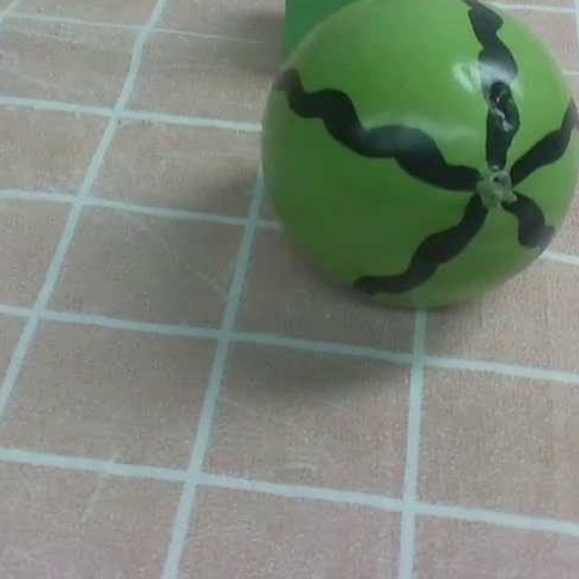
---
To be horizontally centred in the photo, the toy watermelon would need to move left.
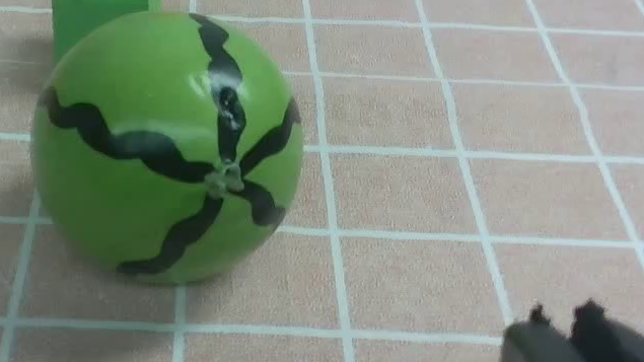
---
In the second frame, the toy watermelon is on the left.
